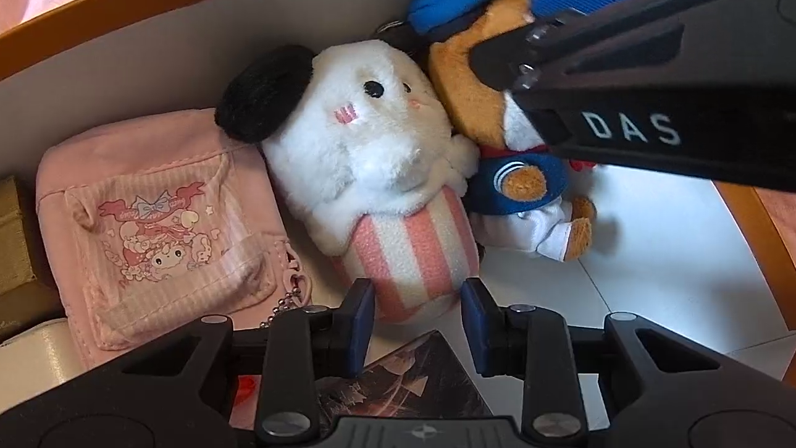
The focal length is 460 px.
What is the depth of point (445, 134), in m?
0.17
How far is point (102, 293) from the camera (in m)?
0.11
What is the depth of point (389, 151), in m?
0.15
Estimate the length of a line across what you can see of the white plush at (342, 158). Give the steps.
Real size ≈ 6.7 cm
Opposite edges: (285, 200), (434, 93)
Size in the image = √((434 − 285)² + (200 − 93)²) = 183 px
